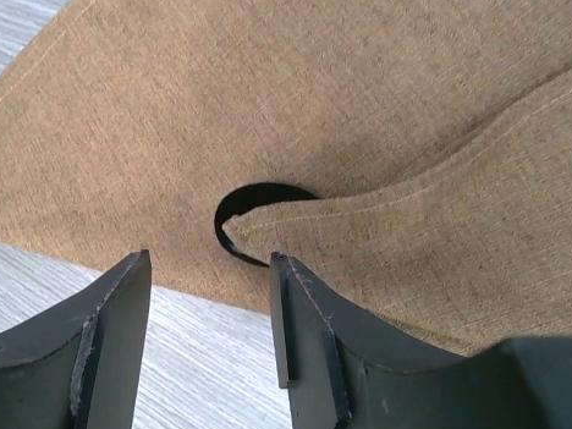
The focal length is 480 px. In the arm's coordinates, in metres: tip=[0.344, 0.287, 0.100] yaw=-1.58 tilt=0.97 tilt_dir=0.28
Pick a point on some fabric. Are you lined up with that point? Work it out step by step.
Fabric: pixel (330, 58)
Going straight down, the gripper lands at: (264, 258)
Gap right in the picture ≈ 0.024 m
Gap up in the picture ≈ 0.088 m
Picture right, in the arm's axes = (cos(yaw), sin(yaw)) = (cos(-1.58), sin(-1.58)) = (-0.009, -1.000)
Picture up, in the arm's axes = (-sin(yaw), cos(yaw)) = (1.000, -0.009)
Move = gap right · picture right + gap up · picture up = 0.024 · (-0.009, -1.000) + 0.088 · (1.000, -0.009) = (0.088, -0.025) m
Target = tip + move = (0.344, 0.287) + (0.088, -0.025) = (0.432, 0.262) m
Distance to move = √(0.088² + (-0.025)²) = 0.091 m
Lined up (within 0.02 m)? 0.091 ≥ 0.02, so no
